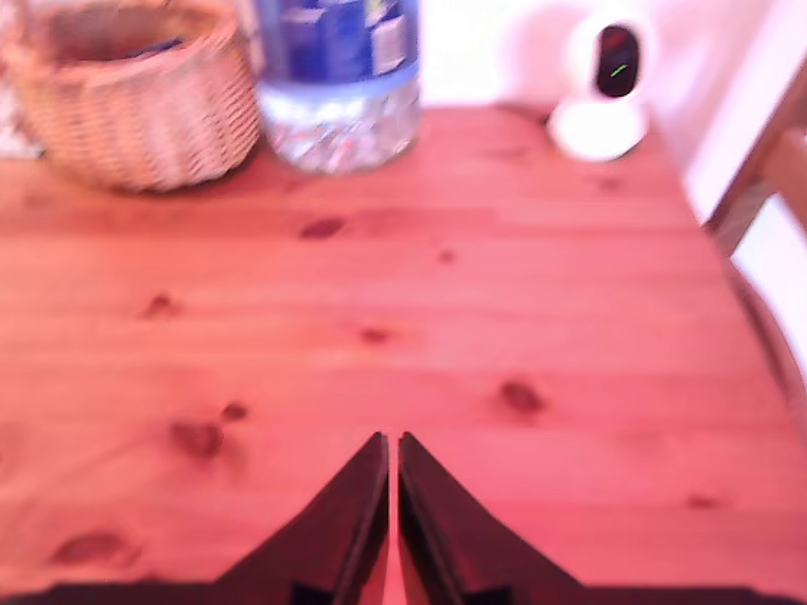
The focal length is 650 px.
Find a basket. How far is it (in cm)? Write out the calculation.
Position in the image: (165, 120)
Endpoints: (12, 77), (251, 77)
Size in the image = 251 - 12 = 239 px
Real size ≈ 19.4 cm
Distance from the camera = focal length * real size / size in the image = 650 * 19.4 / 239 = 52.8 cm
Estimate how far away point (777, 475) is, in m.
0.357
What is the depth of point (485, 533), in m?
0.090
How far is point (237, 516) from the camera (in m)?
0.355
